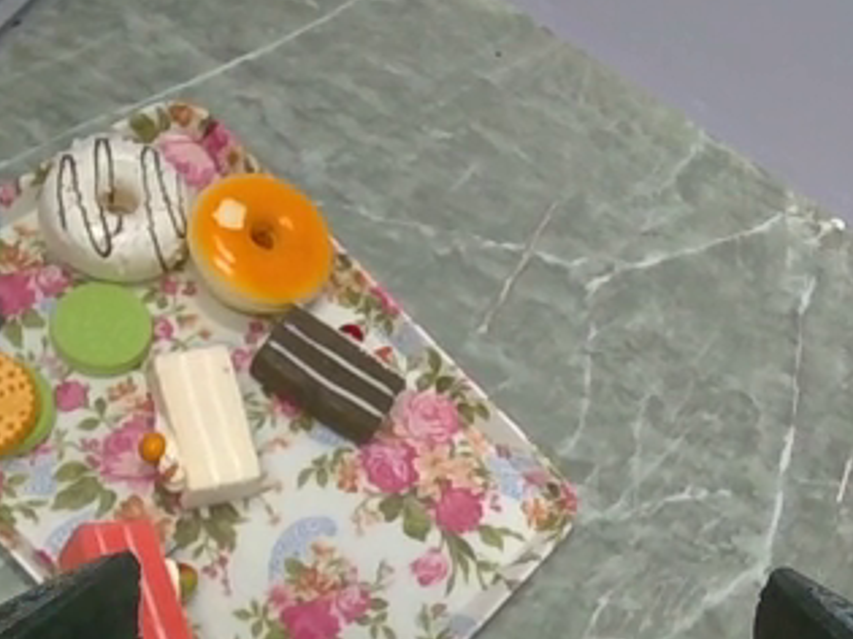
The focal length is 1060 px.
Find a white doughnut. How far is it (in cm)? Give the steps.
Location: (115, 204)
Edge pixels: (39, 205), (185, 213)
Span in pixels = sqrt((185 - 39)**2 + (213 - 205)**2) = 146 px
Real span ~ 6.3 cm
Distance from the camera = focal length * real span / span in pixels = 1060 * 6.3 / 146 = 45.7 cm
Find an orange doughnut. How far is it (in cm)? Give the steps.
Location: (258, 236)
Edge pixels: (238, 175), (283, 311)
Span in pixels = sqrt((283 - 238)**2 + (311 - 175)**2) = 143 px
Real span ~ 6.9 cm
Distance from the camera = focal length * real span / span in pixels = 1060 * 6.9 / 143 = 51.1 cm
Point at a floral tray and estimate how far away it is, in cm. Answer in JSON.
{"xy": [347, 578], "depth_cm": 48.3}
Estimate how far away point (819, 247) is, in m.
0.67
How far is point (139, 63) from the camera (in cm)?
54.9
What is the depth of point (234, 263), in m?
0.49
